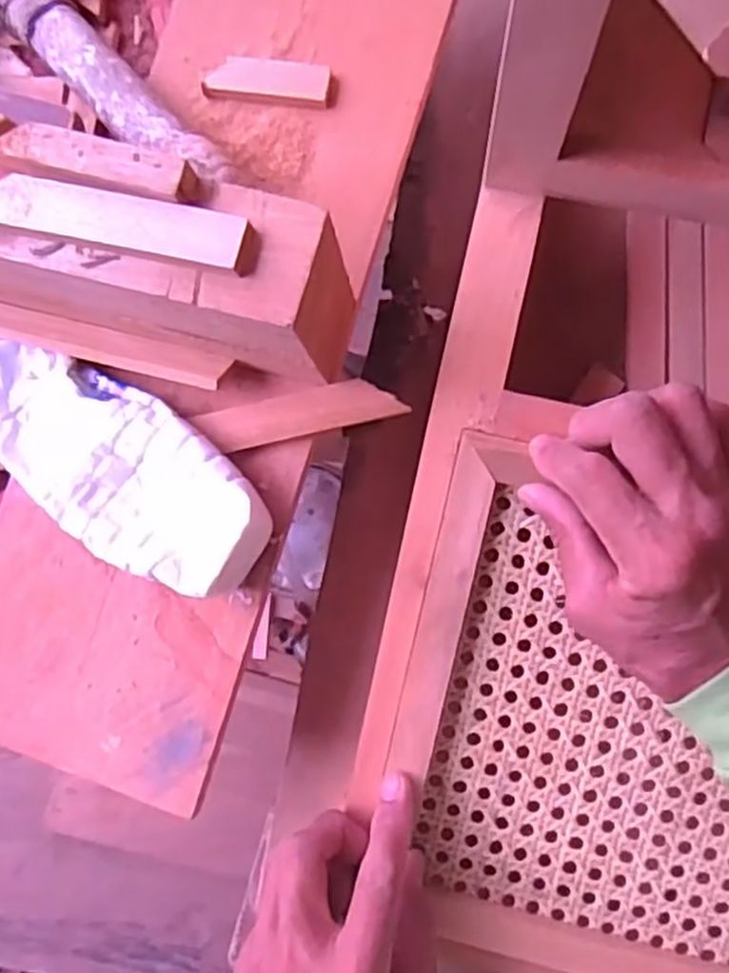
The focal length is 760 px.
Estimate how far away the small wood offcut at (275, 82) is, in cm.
40.0
